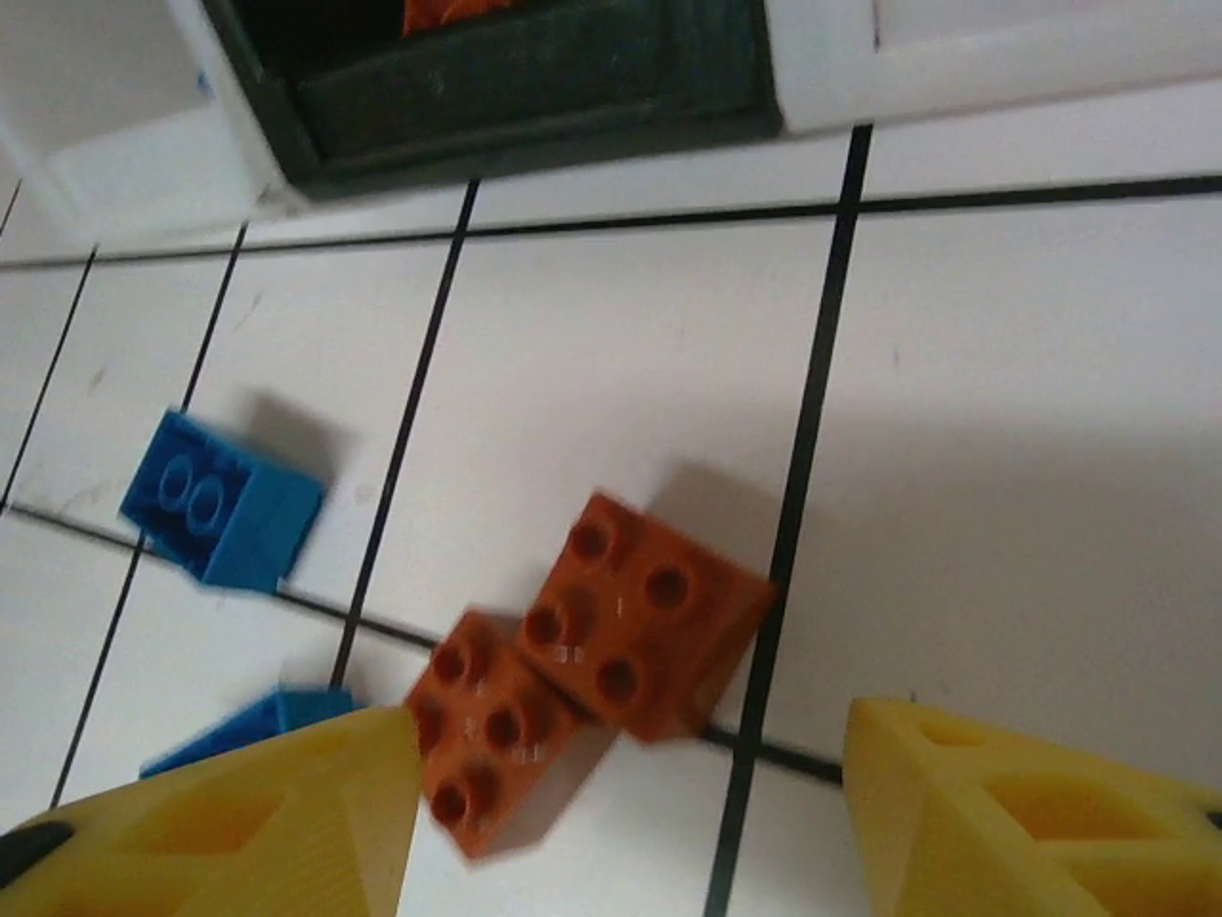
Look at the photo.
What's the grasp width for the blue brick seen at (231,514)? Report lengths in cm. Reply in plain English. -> Around 3.2 cm, I'd say.
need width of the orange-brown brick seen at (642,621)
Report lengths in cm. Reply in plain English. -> Something like 3.5 cm.
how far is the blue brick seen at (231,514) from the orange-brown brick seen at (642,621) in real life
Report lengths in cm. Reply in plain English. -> That's roughly 11.5 cm.
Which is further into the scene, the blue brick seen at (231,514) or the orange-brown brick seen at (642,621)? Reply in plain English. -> I think the blue brick.
